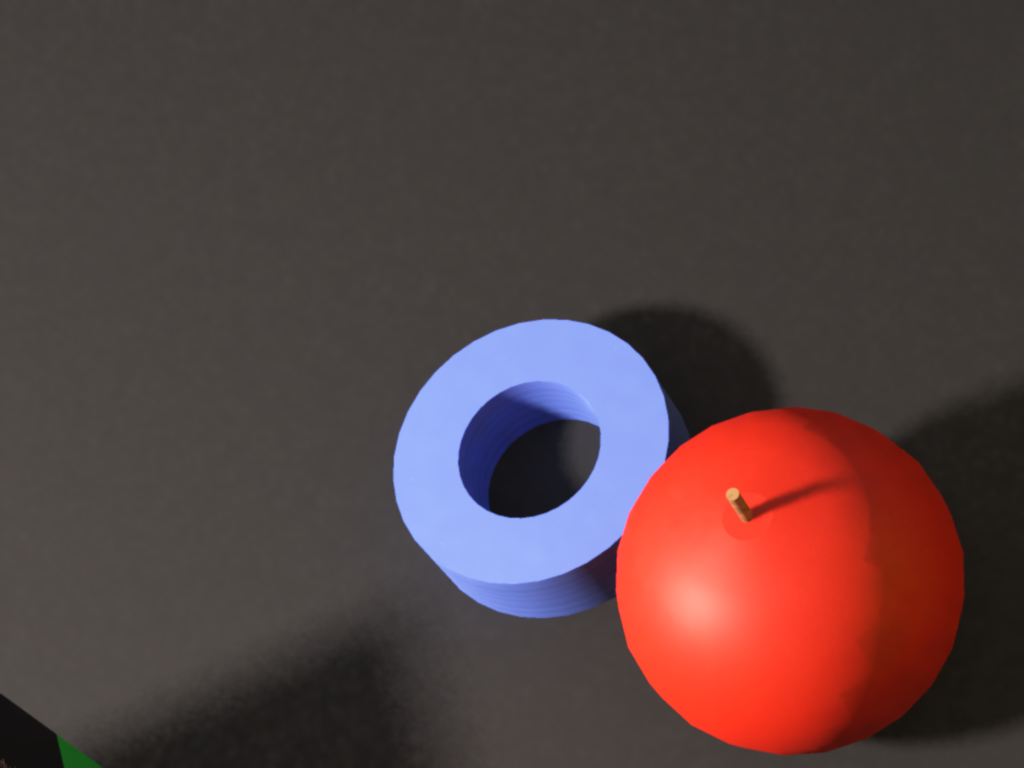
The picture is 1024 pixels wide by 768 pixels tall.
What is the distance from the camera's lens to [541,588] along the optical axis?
23.60 inches

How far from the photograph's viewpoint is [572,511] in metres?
0.601

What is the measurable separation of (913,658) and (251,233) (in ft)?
0.714

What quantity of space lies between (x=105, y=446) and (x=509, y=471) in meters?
0.102

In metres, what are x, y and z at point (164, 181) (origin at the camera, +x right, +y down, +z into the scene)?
(-0.084, -0.049, 0.702)

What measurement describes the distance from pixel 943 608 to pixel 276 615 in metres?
0.162

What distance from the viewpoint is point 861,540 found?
0.534m

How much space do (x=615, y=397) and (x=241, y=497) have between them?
0.317ft

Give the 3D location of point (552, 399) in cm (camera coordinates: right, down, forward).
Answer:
(0.9, 0.3, 62.5)

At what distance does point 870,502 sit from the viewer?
537mm

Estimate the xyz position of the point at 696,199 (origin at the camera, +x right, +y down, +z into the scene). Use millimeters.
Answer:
(41, -41, 648)

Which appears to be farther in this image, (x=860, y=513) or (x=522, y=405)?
(x=522, y=405)

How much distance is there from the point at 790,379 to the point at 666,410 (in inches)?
1.26

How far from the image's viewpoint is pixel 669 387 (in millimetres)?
628

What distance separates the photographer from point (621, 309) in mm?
641

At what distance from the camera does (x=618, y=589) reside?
56.0cm

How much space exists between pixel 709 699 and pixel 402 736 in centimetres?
9.3

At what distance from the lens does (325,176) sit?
27.00 inches

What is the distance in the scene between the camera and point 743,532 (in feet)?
1.759

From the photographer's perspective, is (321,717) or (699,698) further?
(321,717)

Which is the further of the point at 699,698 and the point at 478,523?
the point at 478,523
